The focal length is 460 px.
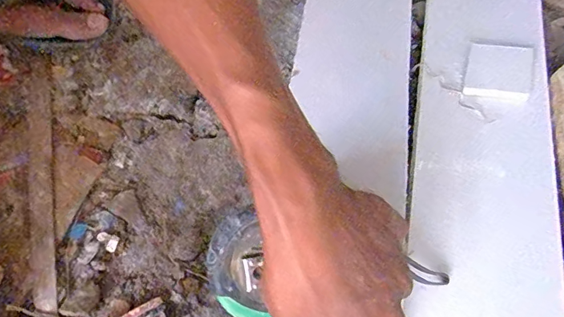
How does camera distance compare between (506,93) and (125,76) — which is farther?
(125,76)

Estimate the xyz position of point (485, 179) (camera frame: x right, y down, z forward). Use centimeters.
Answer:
(15.1, 1.6, 34.1)

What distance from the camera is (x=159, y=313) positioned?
1.110 feet

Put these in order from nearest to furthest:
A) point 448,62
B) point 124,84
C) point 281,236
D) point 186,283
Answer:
1. point 281,236
2. point 186,283
3. point 448,62
4. point 124,84

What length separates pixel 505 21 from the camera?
16.65 inches

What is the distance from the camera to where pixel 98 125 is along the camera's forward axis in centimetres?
43.1

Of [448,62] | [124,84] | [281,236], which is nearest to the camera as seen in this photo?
[281,236]

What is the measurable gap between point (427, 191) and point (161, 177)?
8.85 inches

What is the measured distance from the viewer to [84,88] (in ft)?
1.507

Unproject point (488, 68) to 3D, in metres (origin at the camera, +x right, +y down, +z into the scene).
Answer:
(0.173, -0.076, 0.384)

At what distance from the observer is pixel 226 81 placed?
20.9cm

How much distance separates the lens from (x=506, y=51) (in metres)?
0.388

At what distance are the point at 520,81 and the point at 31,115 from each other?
437mm

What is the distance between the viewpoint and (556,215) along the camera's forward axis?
32.0 centimetres

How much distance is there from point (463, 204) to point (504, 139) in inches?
2.48

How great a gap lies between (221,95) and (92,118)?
0.267 metres

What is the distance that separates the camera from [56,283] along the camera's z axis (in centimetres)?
35.9

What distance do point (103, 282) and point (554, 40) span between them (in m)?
0.473

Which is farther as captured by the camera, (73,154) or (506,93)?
(73,154)

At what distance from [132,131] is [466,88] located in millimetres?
298

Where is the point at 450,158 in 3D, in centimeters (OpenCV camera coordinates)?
(12.8, 0.0, 35.0)

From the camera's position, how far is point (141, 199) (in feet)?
1.297

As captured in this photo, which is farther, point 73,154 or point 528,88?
point 73,154
